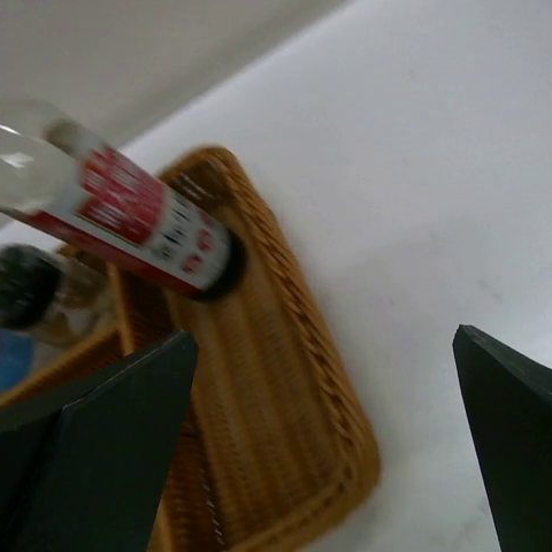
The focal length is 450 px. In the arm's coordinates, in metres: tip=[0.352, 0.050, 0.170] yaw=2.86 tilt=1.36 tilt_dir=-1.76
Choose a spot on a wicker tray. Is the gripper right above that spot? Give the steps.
Wicker tray: at (276, 460)
Going straight down, the gripper lands at: (434, 416)
Gap right in the image ≈ -0.102 m
Gap up in the image ≈ -0.021 m
Image right, in the arm's axes = (cos(yaw), sin(yaw)) = (cos(2.86), sin(2.86)) = (-0.961, 0.278)
Image up, in the arm's axes = (-sin(yaw), cos(yaw)) = (-0.278, -0.961)
Move = gap right × image right + gap up × image up = -0.102 × (-0.961, 0.278) + (-0.021) × (-0.278, -0.961) = (0.104, -0.008) m
Goal = tip + move = (0.352, 0.050) + (0.104, -0.008) = (0.456, 0.042) m
Length of the move = √(0.104² + (-0.008)²) = 0.104 m
Lined up (within 0.02 m)? 0.104 ≥ 0.02, so no
